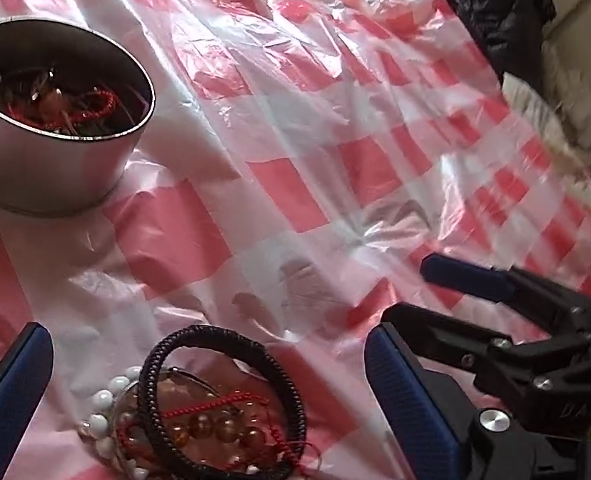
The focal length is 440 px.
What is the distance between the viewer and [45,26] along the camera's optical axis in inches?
7.22

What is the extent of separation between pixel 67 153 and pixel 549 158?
724 mm

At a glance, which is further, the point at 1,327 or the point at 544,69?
the point at 544,69

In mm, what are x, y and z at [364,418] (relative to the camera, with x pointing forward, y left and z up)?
(204, -37, -87)

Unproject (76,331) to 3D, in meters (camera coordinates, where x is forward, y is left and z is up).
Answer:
(0.161, 0.088, -0.039)

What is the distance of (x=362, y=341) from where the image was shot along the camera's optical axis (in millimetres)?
252

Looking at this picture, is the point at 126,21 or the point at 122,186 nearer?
the point at 122,186

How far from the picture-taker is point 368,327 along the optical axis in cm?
26.1

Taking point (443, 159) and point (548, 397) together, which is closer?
point (548, 397)

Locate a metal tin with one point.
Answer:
[49, 121]

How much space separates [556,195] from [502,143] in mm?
120

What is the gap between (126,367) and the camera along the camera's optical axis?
17.1 cm

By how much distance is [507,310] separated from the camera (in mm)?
372

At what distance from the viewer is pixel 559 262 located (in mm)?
548

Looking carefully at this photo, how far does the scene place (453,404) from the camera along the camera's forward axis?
88 millimetres

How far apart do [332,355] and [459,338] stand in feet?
0.300

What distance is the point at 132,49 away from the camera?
25.4cm

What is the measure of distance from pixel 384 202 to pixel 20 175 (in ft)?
0.919
